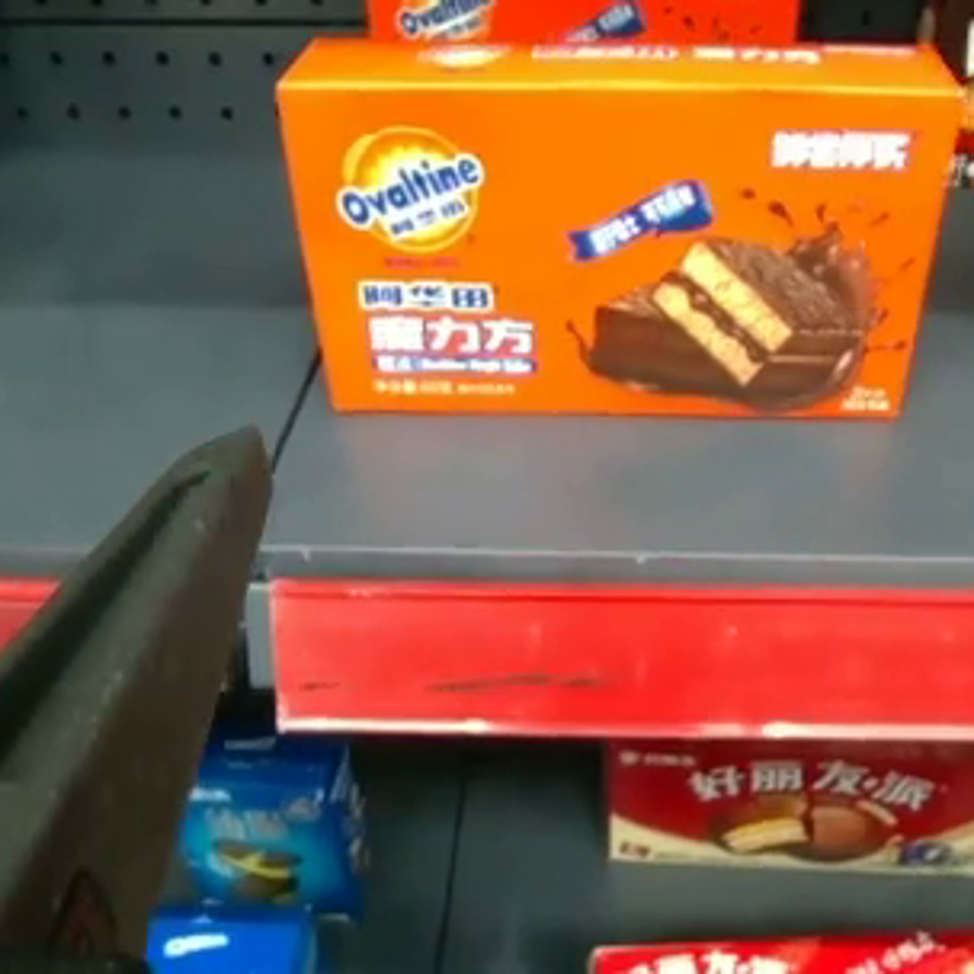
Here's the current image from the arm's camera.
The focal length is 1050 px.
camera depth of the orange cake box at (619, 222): 0.27 m
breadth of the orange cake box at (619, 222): 0.10 m
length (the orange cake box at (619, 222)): 0.17 m
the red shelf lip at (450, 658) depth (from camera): 0.26 m
